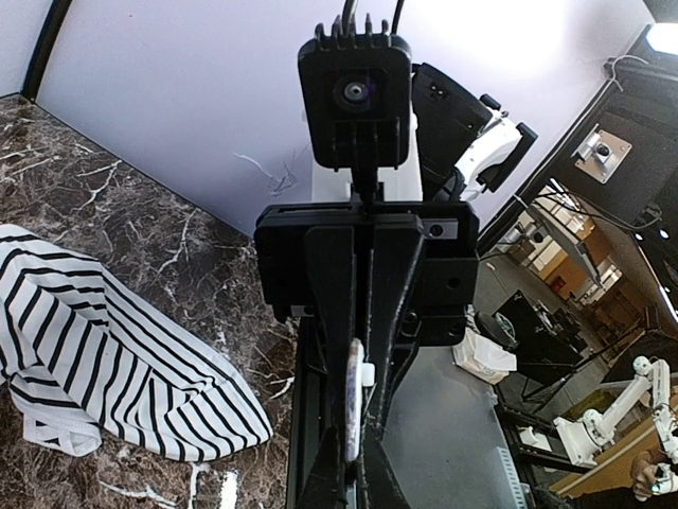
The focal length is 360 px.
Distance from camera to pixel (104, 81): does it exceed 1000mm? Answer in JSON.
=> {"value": false}
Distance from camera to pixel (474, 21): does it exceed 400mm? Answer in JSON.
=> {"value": true}
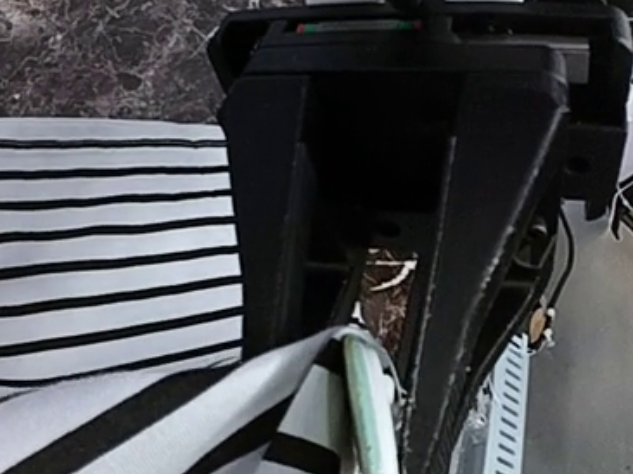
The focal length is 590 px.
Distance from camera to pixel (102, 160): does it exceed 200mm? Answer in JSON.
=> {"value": true}
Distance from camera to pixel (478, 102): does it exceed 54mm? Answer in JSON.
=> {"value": true}
